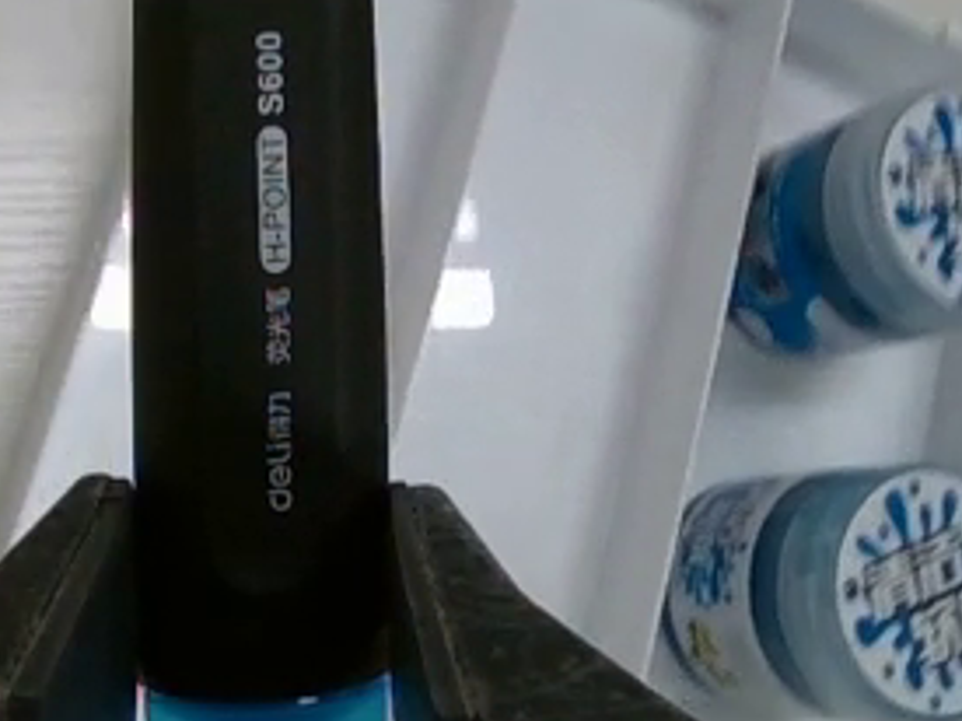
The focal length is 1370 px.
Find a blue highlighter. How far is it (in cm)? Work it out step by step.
Position in the image: (260, 320)
Edges: (133, 471), (385, 468)
Size in pixels = √((385 - 133)² + (471 - 468)²) = 252 px
Actual size ≈ 2.5 cm
Distance = focal length · actual size / size in pixels = 1370 · 2.5 / 252 = 13.6 cm
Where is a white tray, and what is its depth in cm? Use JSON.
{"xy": [592, 57], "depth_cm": 39.8}
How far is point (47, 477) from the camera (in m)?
0.326
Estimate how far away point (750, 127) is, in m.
0.383
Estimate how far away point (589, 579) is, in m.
0.371
